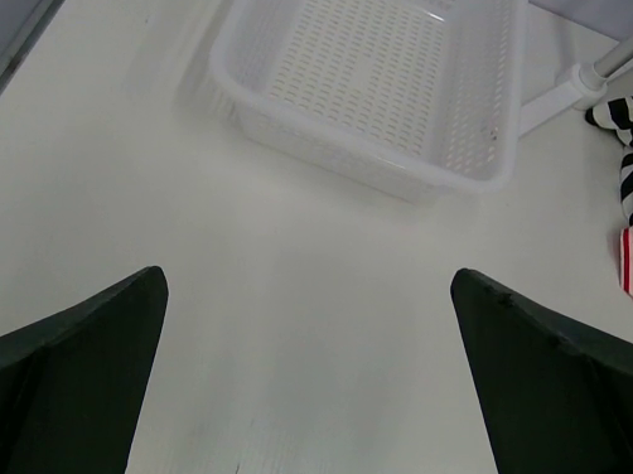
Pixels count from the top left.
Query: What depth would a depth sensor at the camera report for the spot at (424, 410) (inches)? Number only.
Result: 16.2
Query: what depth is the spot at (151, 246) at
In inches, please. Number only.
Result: 15.8
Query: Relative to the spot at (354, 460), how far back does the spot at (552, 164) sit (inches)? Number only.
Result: 7.3
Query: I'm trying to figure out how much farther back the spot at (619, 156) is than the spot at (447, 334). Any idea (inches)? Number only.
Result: 6.3
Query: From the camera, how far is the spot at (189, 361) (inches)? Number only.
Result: 14.8
